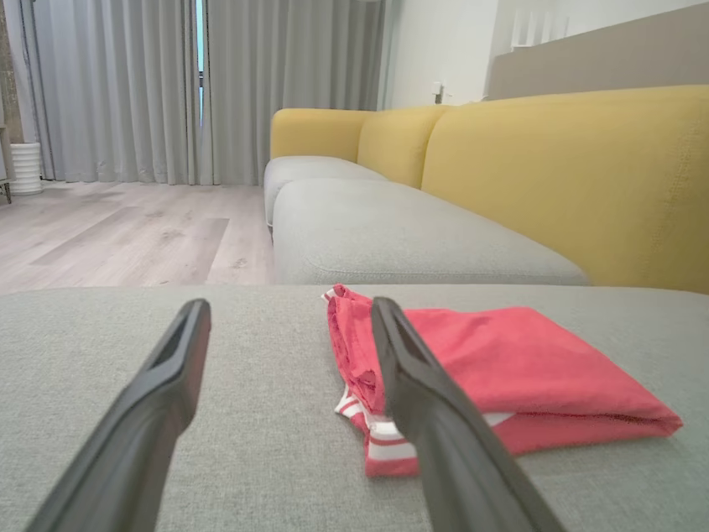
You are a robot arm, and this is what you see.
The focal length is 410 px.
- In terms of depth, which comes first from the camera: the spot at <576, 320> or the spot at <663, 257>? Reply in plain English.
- Of the spot at <576, 320> and the spot at <663, 257>, nearest the camera position is the spot at <576, 320>.
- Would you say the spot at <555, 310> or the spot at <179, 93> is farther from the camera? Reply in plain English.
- For the spot at <555, 310> versus the spot at <179, 93>, the deeper object is the spot at <179, 93>.
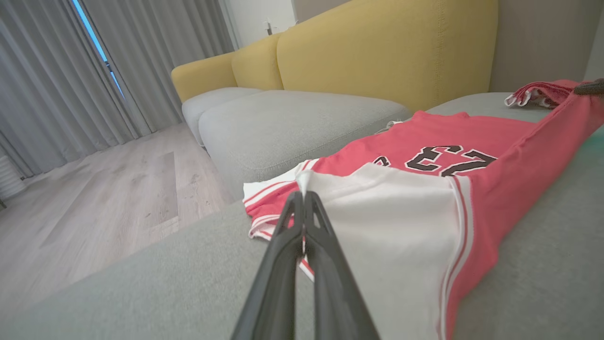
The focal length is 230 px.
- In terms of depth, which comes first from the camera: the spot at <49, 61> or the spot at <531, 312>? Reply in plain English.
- Of the spot at <49, 61> and the spot at <531, 312>, nearest the camera position is the spot at <531, 312>.
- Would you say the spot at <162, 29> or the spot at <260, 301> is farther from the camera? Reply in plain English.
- For the spot at <162, 29> versus the spot at <260, 301>, the deeper object is the spot at <162, 29>.
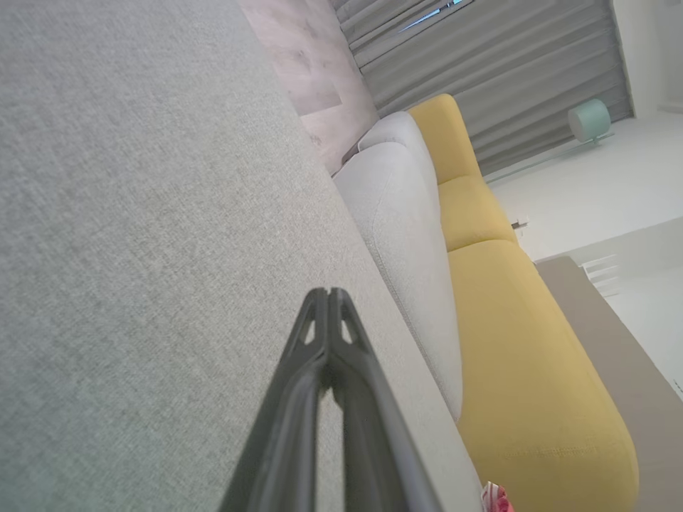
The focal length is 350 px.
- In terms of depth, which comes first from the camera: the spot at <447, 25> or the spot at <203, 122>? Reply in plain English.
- Of the spot at <447, 25> and the spot at <203, 122>, nearest the camera position is the spot at <203, 122>.
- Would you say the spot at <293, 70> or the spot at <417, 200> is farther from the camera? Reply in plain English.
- For the spot at <293, 70> versus the spot at <417, 200>, the deeper object is the spot at <293, 70>.
